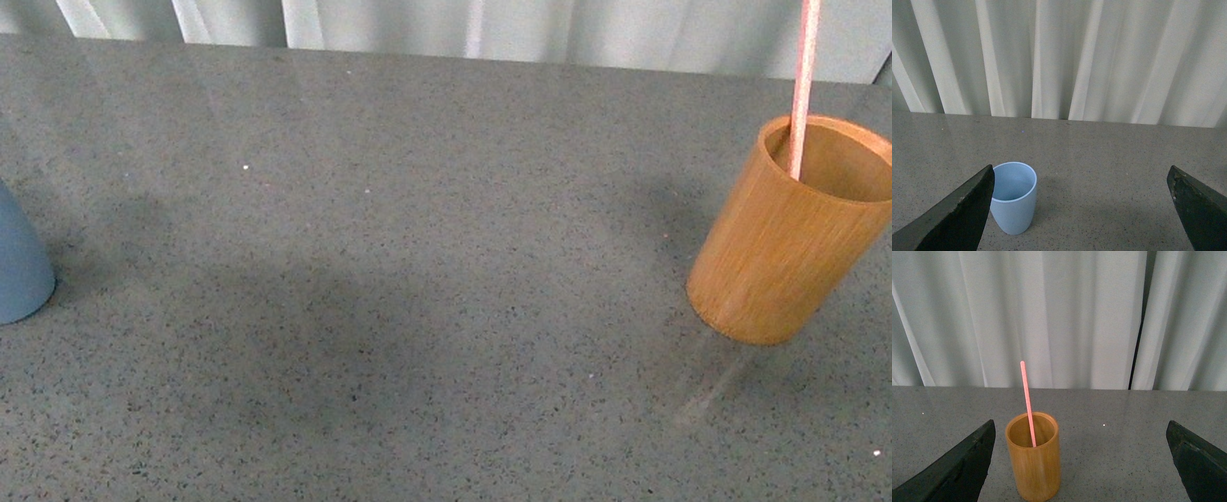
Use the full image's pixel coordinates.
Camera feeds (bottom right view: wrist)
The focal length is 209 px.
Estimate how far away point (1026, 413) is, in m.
0.349
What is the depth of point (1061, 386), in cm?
66.6
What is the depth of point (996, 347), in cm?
60.4
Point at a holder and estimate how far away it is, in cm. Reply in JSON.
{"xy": [1034, 456], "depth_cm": 29.1}
